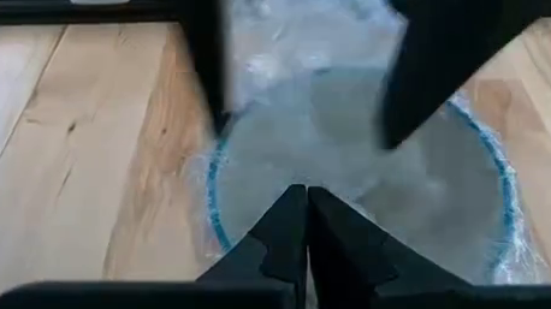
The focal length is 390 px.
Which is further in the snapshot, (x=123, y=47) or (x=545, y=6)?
(x=123, y=47)

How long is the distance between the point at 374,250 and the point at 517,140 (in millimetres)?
224

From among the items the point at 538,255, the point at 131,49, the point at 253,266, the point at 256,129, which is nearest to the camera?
the point at 253,266

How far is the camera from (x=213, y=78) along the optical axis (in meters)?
0.10

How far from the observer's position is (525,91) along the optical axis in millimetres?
268

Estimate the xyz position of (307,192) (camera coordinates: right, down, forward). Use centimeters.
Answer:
(0.8, 1.0, 10.0)

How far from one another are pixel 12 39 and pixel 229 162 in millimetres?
294

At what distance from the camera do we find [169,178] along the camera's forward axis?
235 mm

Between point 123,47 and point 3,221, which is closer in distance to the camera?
point 3,221

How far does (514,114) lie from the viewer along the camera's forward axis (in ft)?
0.84

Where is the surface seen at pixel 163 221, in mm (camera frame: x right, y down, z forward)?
(-63, 37, 219)

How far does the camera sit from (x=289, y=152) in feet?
0.43

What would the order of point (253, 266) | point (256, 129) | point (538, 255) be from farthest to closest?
point (538, 255)
point (256, 129)
point (253, 266)

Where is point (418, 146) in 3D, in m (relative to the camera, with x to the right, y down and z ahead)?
(0.046, -0.003, 0.127)

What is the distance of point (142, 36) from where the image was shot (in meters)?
0.32

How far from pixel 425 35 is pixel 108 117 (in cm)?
22.1

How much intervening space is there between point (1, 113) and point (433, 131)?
11.01 inches

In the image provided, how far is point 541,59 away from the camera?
28.7 cm

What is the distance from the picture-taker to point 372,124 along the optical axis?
0.426ft

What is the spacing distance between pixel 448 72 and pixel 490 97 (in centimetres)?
18.9

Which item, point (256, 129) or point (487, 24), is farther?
point (256, 129)

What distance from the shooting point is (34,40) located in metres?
0.31

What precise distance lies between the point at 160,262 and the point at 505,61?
27.6cm
